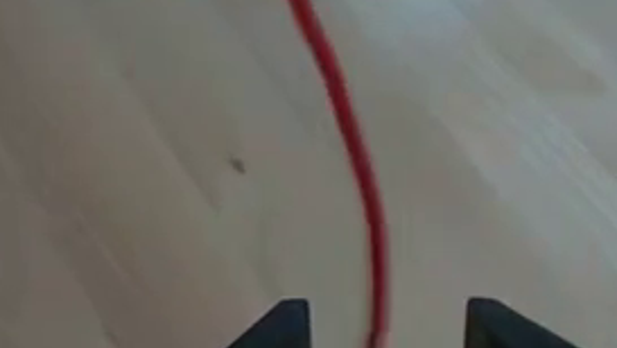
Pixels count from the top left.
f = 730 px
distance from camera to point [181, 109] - 24.3 cm.
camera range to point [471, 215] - 23.9 cm.
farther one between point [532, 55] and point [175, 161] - Point [532, 55].
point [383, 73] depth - 26.7 cm.
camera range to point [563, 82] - 28.1 cm.
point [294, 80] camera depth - 25.9 cm.
